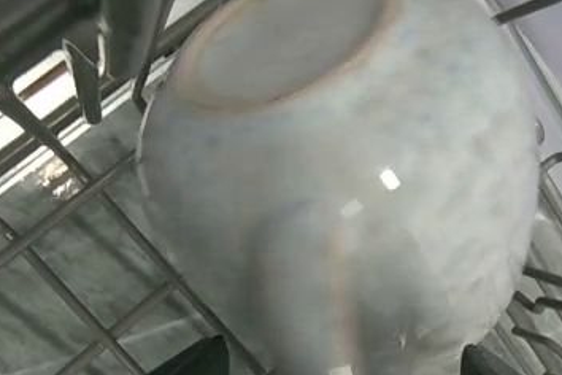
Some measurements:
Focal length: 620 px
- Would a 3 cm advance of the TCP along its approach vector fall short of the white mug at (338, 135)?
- No
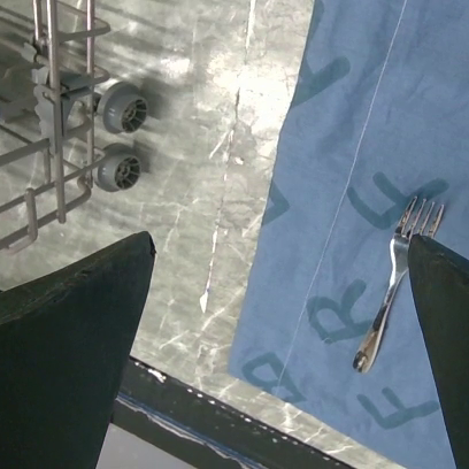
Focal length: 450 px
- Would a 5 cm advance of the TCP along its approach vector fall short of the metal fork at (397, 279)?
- Yes
